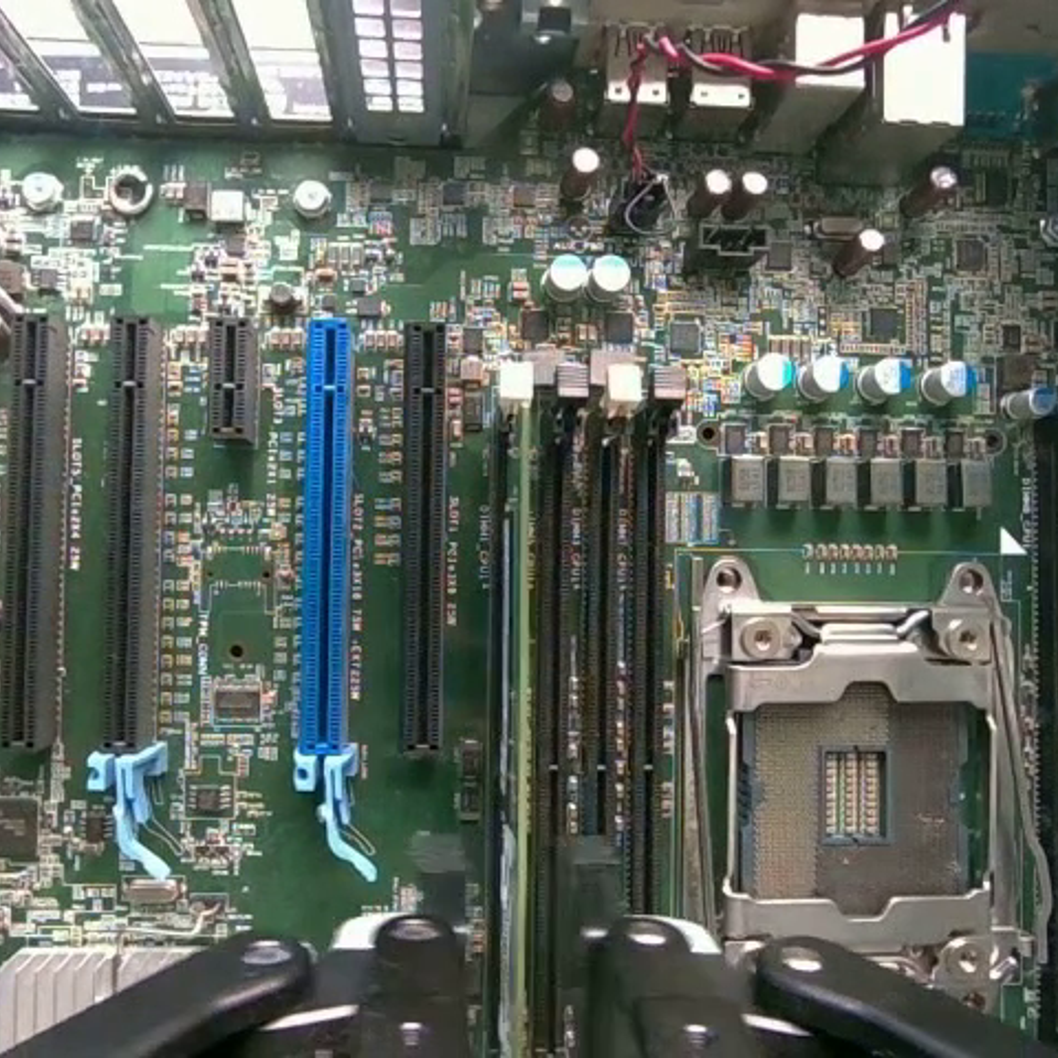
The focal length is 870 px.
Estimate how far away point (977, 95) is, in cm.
19.3
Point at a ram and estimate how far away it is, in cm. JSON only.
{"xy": [525, 662], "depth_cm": 18.0}
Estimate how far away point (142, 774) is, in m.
0.18
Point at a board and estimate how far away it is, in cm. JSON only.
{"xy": [258, 441], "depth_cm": 18.9}
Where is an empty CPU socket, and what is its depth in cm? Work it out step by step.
Location: (849, 772)
Edges: (728, 754), (1003, 754)
Size in pixels = 1003 − 728 = 275 px
True size ≈ 6.1 cm
Depth = focal length × true size / size in pixels = 870 × 6.1 / 275 = 19.3 cm
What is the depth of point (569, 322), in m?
0.19
